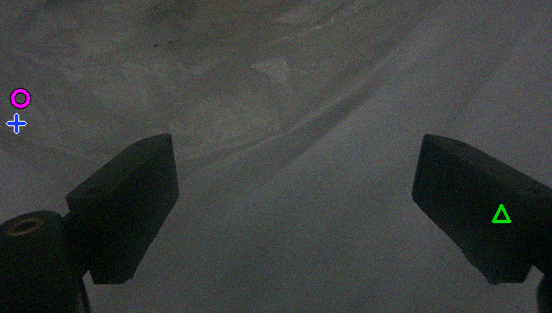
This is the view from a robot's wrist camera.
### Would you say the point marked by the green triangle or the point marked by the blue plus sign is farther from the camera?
The point marked by the blue plus sign

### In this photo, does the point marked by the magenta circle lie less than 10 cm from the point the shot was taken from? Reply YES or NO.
NO

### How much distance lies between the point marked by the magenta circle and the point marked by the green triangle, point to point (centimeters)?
~29.5 cm

